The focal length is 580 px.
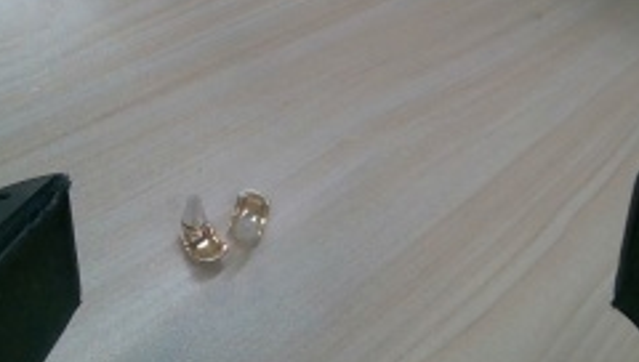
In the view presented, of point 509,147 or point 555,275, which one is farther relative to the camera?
point 509,147

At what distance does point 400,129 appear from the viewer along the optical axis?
19.7 cm

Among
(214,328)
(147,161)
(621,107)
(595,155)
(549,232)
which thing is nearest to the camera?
(214,328)

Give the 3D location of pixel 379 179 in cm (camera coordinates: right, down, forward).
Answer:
(1.9, -0.1, 18.3)

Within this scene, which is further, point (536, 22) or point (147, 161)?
point (536, 22)

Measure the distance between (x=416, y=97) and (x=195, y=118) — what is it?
0.080m

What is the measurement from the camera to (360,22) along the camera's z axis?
0.223 metres

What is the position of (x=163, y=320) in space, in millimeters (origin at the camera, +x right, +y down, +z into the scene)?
(-38, 34, 141)

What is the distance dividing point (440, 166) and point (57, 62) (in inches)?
4.98

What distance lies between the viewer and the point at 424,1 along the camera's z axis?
24.2 centimetres

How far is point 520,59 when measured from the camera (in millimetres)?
237

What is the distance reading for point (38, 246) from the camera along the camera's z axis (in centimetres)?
7.9

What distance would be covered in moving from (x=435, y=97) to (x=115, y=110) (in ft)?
0.365

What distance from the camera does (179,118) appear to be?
0.175 meters

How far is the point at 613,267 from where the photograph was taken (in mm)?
187

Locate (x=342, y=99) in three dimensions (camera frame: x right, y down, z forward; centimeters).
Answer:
(0.8, -2.8, 19.8)

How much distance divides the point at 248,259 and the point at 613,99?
170 mm

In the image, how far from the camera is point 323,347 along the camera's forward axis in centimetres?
14.9

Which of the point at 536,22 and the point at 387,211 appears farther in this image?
the point at 536,22

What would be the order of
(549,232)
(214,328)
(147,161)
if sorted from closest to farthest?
1. (214,328)
2. (147,161)
3. (549,232)

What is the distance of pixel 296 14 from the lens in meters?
0.216

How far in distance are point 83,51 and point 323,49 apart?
8.3 centimetres

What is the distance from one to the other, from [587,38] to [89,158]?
21.6 cm
